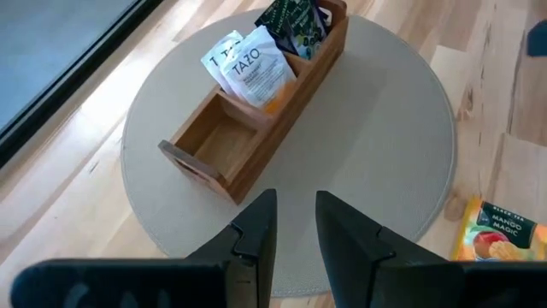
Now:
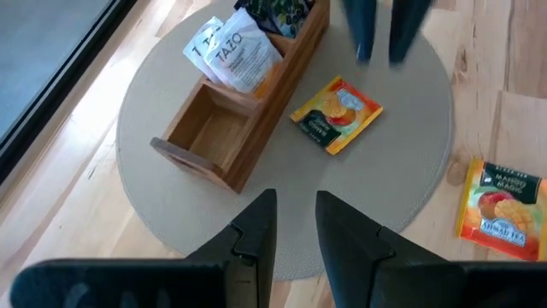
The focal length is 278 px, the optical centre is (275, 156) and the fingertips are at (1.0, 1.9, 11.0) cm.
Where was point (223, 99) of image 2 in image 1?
[234, 111]
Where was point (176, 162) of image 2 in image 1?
[181, 166]
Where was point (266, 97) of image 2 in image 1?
[276, 114]
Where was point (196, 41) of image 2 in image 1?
[214, 52]
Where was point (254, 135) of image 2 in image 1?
[260, 149]
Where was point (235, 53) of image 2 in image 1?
[251, 67]
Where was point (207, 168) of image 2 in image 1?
[211, 176]
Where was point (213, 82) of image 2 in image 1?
[226, 93]
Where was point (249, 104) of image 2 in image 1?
[259, 119]
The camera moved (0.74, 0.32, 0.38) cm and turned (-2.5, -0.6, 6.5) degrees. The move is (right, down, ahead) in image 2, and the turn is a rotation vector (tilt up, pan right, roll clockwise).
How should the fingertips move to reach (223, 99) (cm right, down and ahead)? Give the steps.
Match in image 1: (234, 111)
Lens distortion: small
Without the rotation = (234, 111) rotated by (2.5, 0.6, -6.5) degrees = (231, 103)
Disparity in x = 231 - 223 = 8 px, too small to triangulate
Estimated depth: about 28.7 cm
Right of the camera = (x - centre x) * depth / focal length = (223 - 275) * 28.7 / 278 = -5.4 cm
Down from the camera = (y - centre y) * depth / focal length = (99 - 156) * 28.7 / 278 = -5.9 cm
Offset = (right, down, depth) - fingertips = (-5.4, -5.9, 28.7) - (1.0, 1.9, 11.0) = (-6.4, -7.8, 17.7) cm
Between the fingers? no
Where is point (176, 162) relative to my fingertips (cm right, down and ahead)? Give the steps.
Match in image 1: (181, 166)
Lens distortion: small
Without the rotation = (181, 166) rotated by (2.5, 0.6, -6.5) degrees = (185, 164)
Disparity in x = 185 - 176 = 9 px, too small to triangulate
Estimated depth: about 26.6 cm
Right of the camera = (x - centre x) * depth / focal length = (176 - 275) * 26.6 / 278 = -9.5 cm
Down from the camera = (y - centre y) * depth / focal length = (162 - 156) * 26.6 / 278 = 0.6 cm
Offset = (right, down, depth) - fingertips = (-9.5, 0.6, 26.6) - (1.0, 1.9, 11.0) = (-10.5, -1.3, 15.6) cm
Between the fingers? no
